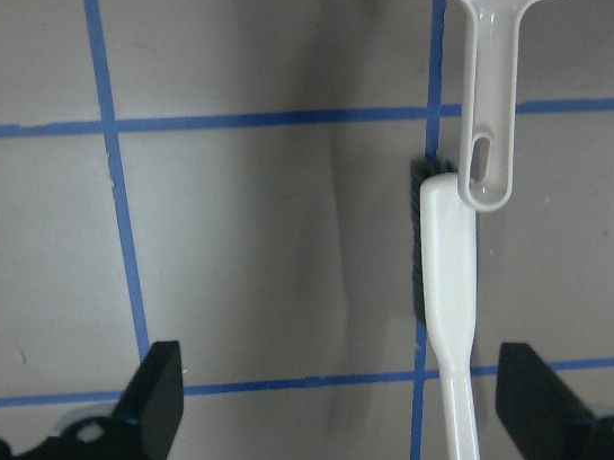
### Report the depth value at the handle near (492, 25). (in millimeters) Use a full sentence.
The range from the camera to the handle near (492, 25) is 316 millimetres.

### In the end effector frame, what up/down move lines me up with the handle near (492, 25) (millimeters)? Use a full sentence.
In the gripper frame, the vertical correction needed to align with the handle near (492, 25) is 124 millimetres up.

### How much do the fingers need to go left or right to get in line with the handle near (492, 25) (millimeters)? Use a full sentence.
Measured left/right from the fingertips, the handle near (492, 25) sits 99 millimetres to the right.

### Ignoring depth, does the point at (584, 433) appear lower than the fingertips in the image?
Yes.

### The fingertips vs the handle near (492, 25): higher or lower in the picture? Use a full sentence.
In the picture, the fingertips appear lower than the handle near (492, 25).

